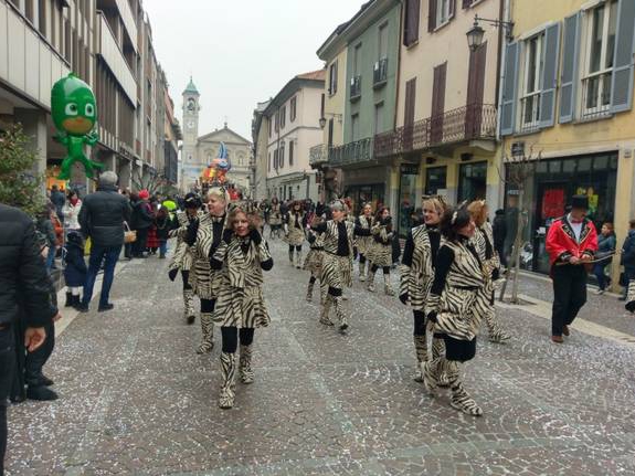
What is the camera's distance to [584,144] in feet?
40.0

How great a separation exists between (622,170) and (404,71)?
1258 centimetres

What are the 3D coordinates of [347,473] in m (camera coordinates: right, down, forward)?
(0.19, 1.47, 3.42)

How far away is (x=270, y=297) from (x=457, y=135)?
9978 mm

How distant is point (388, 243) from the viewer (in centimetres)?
1061

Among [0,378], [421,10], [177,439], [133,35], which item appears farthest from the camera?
[133,35]

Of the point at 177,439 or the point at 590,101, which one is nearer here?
the point at 177,439

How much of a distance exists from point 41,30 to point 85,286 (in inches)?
374

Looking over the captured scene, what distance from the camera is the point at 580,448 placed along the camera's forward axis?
3.84 m

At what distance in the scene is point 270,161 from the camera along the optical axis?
53839 millimetres

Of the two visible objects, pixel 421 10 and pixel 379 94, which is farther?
pixel 379 94

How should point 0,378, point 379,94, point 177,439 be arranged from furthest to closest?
point 379,94
point 177,439
point 0,378

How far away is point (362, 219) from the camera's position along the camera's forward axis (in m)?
9.45

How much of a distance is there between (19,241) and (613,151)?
1185 cm

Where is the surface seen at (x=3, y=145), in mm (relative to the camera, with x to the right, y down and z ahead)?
(-3504, -1037, 6102)

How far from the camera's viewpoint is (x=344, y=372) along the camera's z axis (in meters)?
5.34

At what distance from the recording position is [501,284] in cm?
1062

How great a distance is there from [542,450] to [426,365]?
1.30 meters

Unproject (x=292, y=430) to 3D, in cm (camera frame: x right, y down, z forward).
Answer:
(-19, 141, 402)

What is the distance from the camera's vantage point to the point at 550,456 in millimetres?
3703

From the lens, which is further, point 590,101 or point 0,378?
point 590,101

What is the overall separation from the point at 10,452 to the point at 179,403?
1.25 m

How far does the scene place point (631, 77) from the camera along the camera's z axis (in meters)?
10.8
